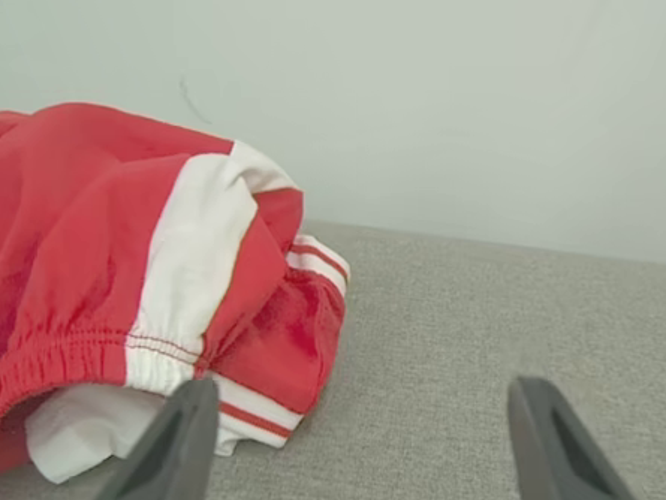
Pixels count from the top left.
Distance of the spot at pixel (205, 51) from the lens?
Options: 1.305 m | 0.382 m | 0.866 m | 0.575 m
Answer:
0.575 m
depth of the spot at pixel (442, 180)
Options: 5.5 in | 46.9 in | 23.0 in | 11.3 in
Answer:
23.0 in
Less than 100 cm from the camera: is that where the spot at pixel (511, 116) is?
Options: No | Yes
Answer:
Yes
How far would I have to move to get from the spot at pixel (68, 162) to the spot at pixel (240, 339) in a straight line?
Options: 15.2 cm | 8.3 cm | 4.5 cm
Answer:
8.3 cm
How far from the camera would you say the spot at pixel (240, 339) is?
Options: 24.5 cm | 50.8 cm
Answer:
24.5 cm
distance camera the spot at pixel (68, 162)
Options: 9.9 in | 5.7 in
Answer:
9.9 in
